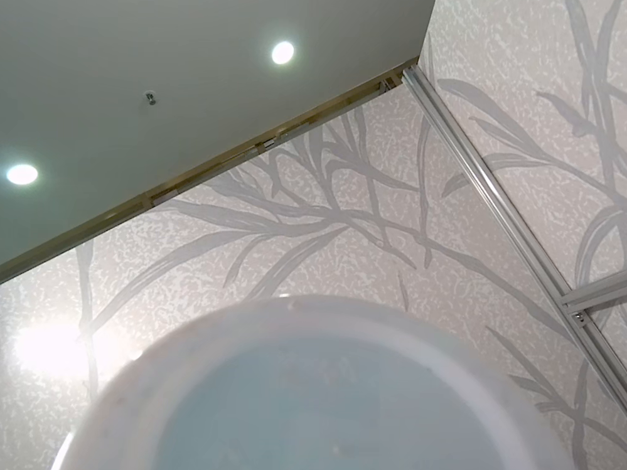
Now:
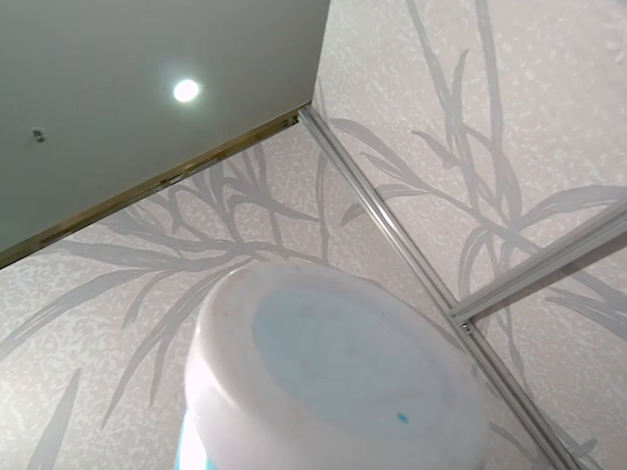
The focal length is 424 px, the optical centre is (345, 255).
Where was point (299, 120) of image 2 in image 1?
[402, 81]
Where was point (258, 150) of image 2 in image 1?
[358, 113]
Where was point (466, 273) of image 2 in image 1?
[586, 258]
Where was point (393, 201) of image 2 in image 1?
[504, 172]
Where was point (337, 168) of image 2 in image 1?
[442, 134]
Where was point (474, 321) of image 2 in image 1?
[590, 312]
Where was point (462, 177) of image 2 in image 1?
[596, 147]
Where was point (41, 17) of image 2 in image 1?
out of view
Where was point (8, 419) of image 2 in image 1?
[125, 361]
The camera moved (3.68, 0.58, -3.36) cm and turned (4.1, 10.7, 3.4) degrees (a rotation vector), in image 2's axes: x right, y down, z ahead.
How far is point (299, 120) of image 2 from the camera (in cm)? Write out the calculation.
Same point in image 1: (402, 81)
Lens distortion: small, but non-square pixels can throw off triangulation
Estimated depth ≈ 100.6 cm
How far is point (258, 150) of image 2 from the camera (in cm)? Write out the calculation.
Same point in image 1: (358, 113)
Lens distortion: small, but non-square pixels can throw off triangulation
Estimated depth ≈ 93.6 cm
